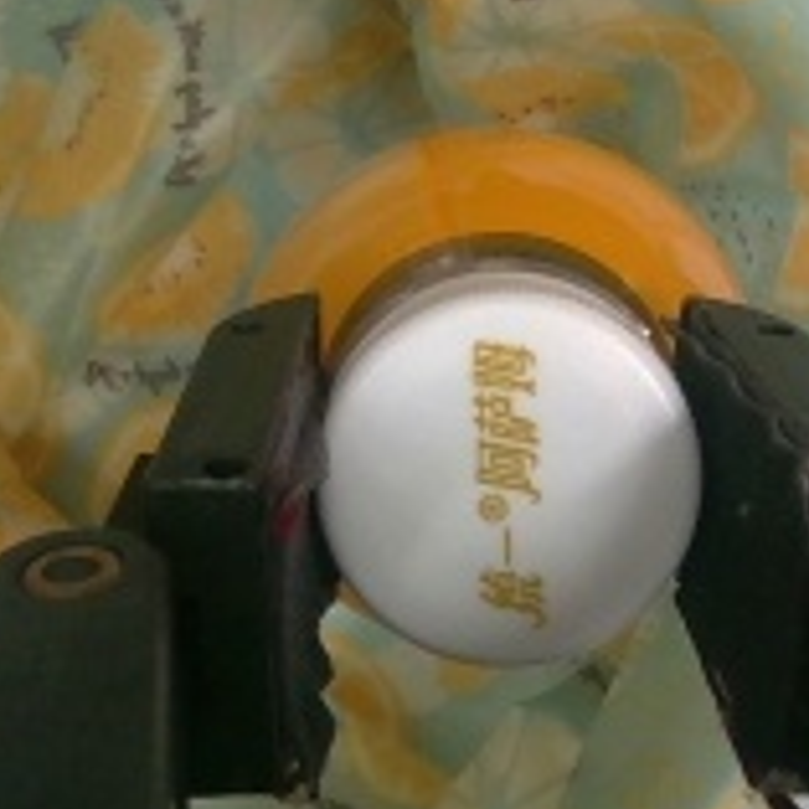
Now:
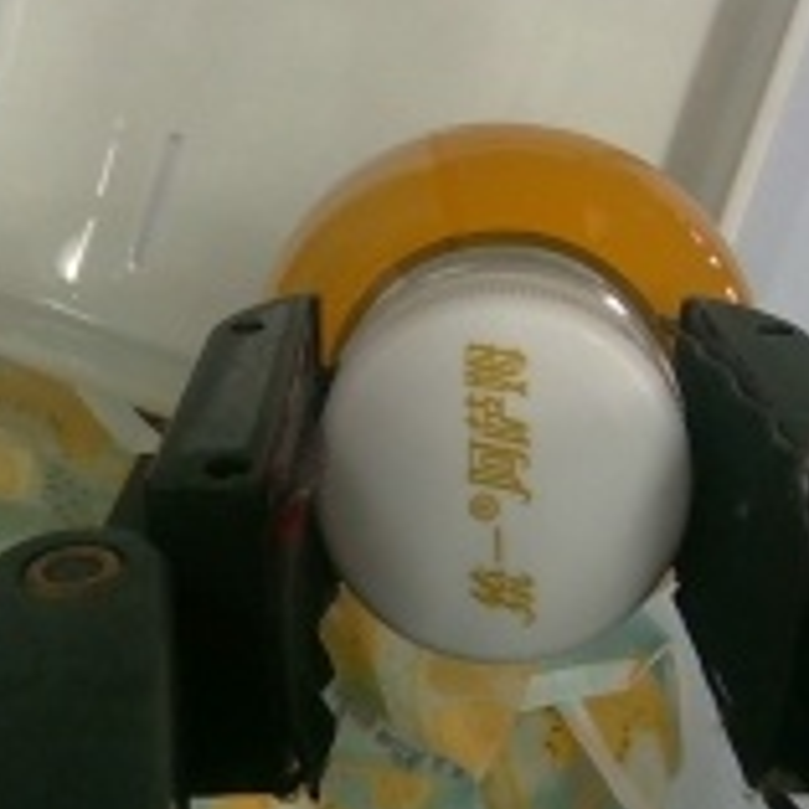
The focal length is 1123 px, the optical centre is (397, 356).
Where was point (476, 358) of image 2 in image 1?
moved
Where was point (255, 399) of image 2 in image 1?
on the gripper
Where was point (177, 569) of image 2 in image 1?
on the gripper
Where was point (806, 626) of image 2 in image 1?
on the gripper
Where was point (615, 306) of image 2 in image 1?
moved
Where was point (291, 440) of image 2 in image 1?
on the gripper
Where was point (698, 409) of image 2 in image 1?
on the gripper
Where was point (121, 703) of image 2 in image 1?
on the gripper
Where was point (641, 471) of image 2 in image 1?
moved
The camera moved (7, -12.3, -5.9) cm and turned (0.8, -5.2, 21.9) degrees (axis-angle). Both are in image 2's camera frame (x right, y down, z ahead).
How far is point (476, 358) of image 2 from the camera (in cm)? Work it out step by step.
Same point in image 1: it moved, so can't triangulate
Depth by eye ≈ 9.1 cm
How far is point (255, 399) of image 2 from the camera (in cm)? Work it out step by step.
Same point in image 1: it moves with the camera, so can't triangulate
Depth by eye ≈ 8.9 cm
